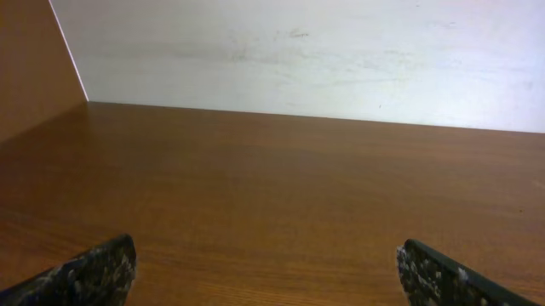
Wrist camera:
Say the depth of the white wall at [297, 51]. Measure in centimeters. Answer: About 56.1 centimeters
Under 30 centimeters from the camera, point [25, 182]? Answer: No
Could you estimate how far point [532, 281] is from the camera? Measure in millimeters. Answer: About 277 millimeters
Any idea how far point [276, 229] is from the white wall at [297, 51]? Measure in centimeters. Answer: About 37.9 centimeters
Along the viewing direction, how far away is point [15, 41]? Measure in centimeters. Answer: About 52.0 centimeters
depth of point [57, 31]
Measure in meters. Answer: About 0.601 meters
